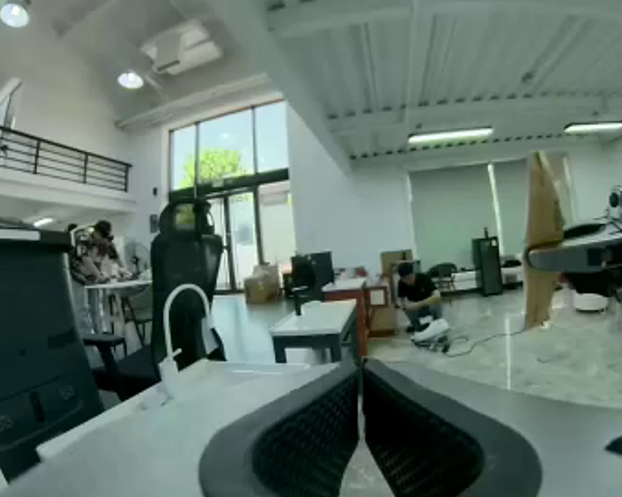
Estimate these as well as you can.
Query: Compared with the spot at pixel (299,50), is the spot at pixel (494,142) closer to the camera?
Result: no
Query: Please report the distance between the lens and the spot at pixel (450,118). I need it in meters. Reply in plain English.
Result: Close to 3.28 m.
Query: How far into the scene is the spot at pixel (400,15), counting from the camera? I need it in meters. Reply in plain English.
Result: Around 1.43 m.
